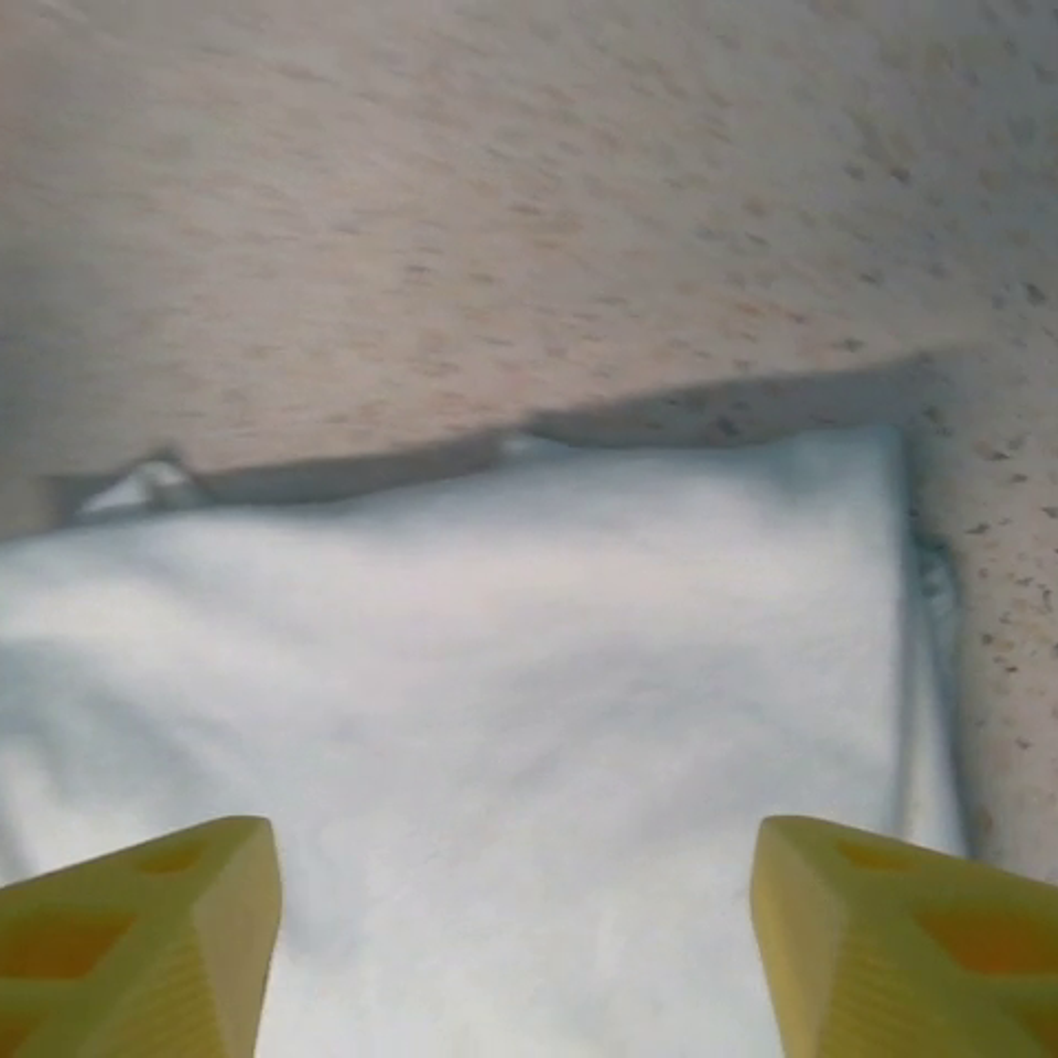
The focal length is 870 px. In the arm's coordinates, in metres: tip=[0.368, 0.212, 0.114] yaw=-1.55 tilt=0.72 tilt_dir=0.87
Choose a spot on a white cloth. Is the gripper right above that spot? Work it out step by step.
White cloth: at (514, 699)
Going straight down, the gripper lands at: (777, 704)
Error right in the picture: about -0.058 m
Error up in the picture: about -0.003 m
Picture right, in the arm's axes = (cos(yaw), sin(yaw)) = (cos(-1.55), sin(-1.55)) = (0.021, -1.000)
Picture up, in the arm's axes = (-sin(yaw), cos(yaw)) = (1.000, 0.021)
Move = error right * picture right + error up * picture up = -0.058 * (0.021, -1.000) + (-0.003) * (1.000, 0.021) = (-0.004, 0.058) m
Goal = tip + move = (0.368, 0.212) + (-0.004, 0.058) = (0.364, 0.270) m
Distance to move = sqrt((-0.004)^2 + 0.058^2) = 0.058 m
Lined up (within 0.02 m)? 0.058 >= 0.02, so no
